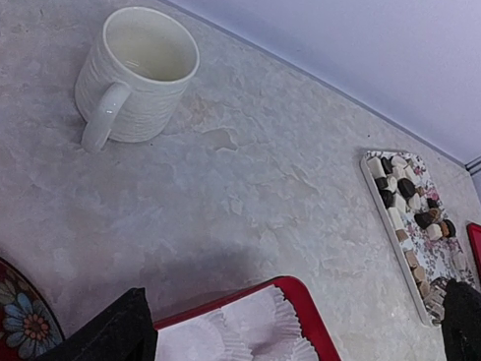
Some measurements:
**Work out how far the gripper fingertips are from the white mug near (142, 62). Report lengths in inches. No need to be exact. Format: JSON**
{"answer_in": 12}

